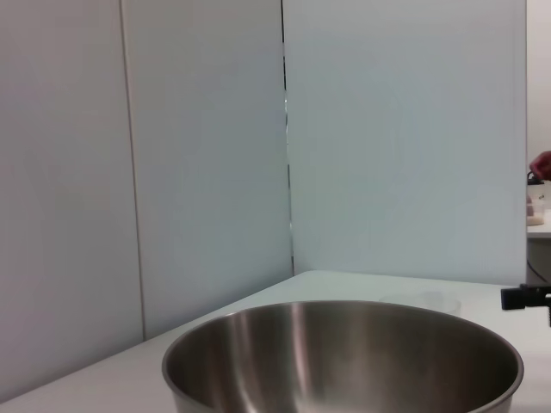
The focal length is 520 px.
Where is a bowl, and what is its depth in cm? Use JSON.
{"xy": [314, 356], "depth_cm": 42.0}
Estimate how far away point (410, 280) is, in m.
0.85
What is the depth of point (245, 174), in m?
0.83
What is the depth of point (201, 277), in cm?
74.0
